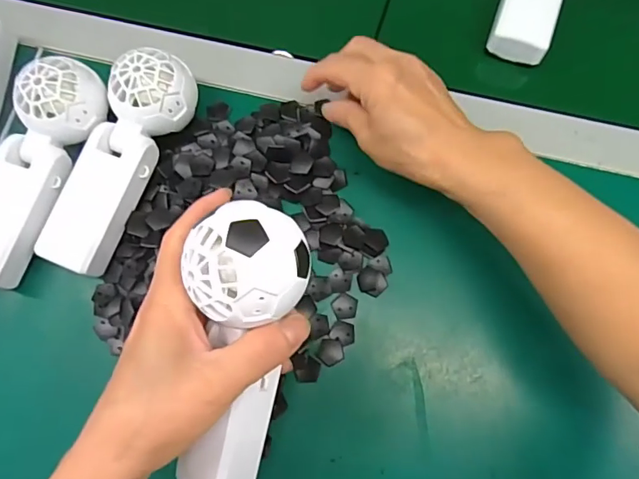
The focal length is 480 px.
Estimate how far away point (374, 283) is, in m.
0.351
